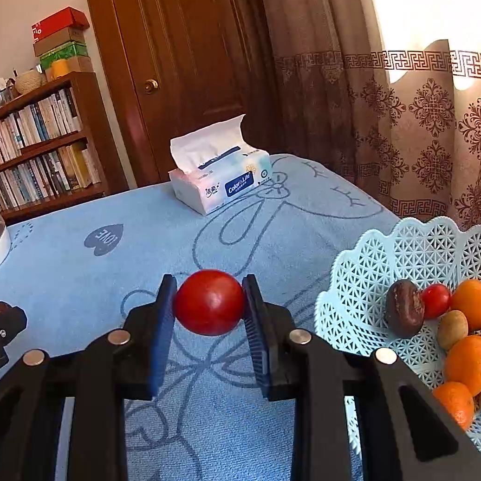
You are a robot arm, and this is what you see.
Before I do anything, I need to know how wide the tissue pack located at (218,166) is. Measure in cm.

12.9

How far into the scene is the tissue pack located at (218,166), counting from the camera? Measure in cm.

38.3

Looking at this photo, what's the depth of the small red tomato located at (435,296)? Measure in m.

0.155

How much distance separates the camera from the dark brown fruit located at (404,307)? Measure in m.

0.147

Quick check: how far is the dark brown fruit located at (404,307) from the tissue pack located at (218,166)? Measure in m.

0.290

